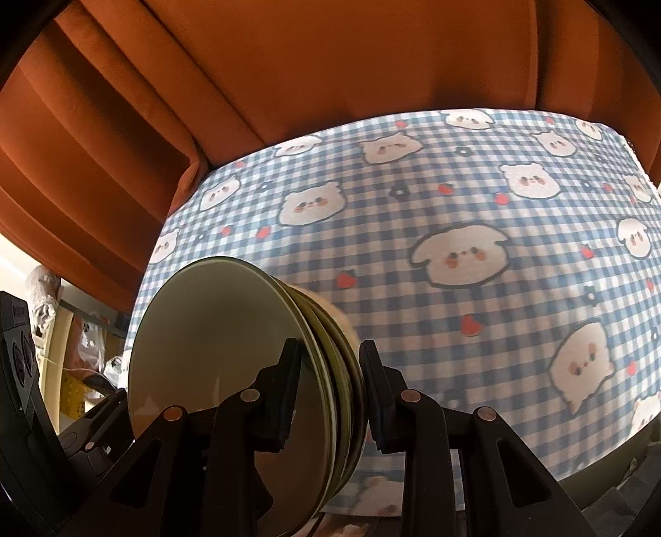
* **the spot at [492, 192] depth estimate (millimetres):** 272
* **the spot at [353, 384] depth estimate (millimetres):** 93
* **the spot at [115, 295] depth estimate (millimetres):** 869
